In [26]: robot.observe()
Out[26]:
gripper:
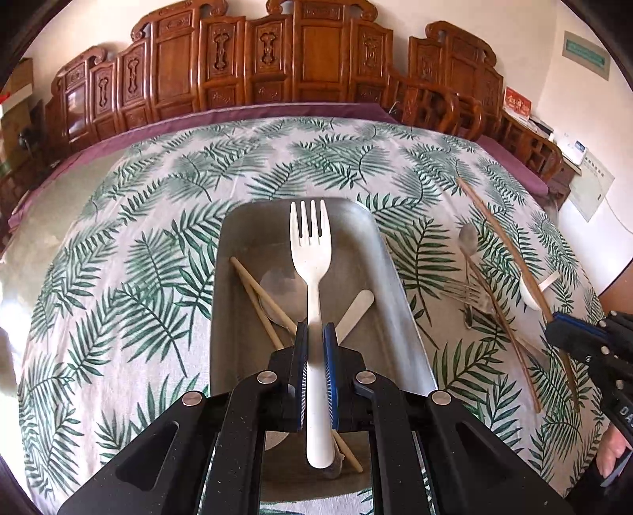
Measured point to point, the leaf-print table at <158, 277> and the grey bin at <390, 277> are 21.2 cm apart.
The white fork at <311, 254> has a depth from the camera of 15.5 cm.
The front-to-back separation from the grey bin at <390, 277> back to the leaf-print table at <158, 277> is 3.7 cm.
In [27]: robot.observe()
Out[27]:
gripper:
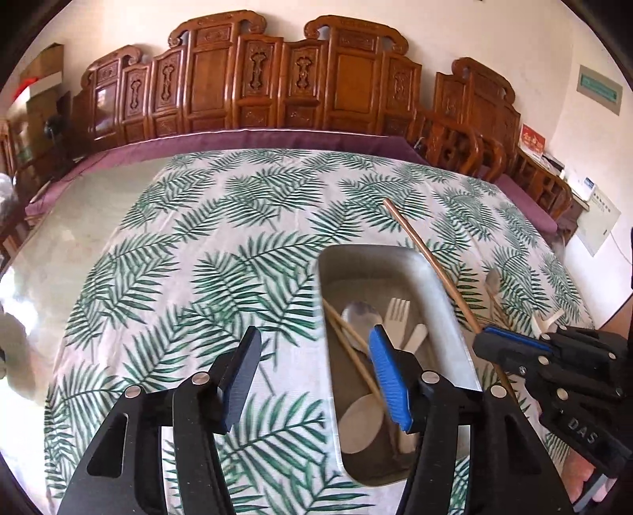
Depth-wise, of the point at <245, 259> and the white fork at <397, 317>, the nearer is the white fork at <397, 317>.
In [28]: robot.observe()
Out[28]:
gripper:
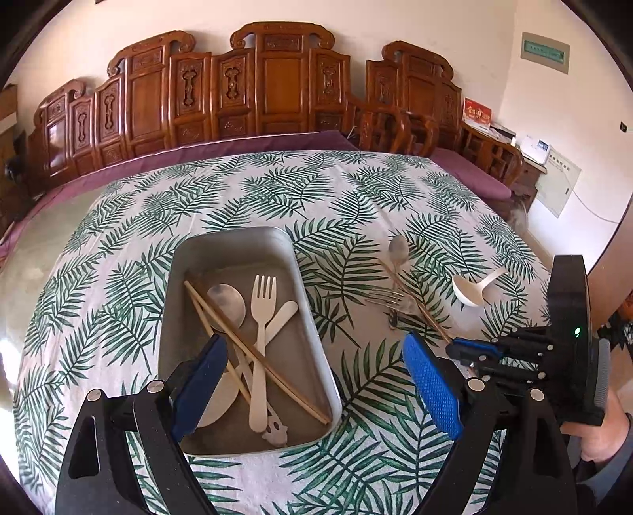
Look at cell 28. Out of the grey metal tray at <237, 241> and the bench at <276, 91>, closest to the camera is the grey metal tray.
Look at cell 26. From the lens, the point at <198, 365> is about 16.1 cm away.
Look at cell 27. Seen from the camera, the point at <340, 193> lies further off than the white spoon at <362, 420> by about 24.6 cm.
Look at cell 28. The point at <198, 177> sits 44.9 cm from the camera.
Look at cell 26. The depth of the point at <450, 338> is 18.8 cm.
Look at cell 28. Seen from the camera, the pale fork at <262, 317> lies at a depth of 22.7 cm.
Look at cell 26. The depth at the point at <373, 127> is 47.3 cm.
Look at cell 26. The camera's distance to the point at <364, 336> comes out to 18.3 cm.
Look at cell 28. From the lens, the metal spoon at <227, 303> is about 22.2 cm away.
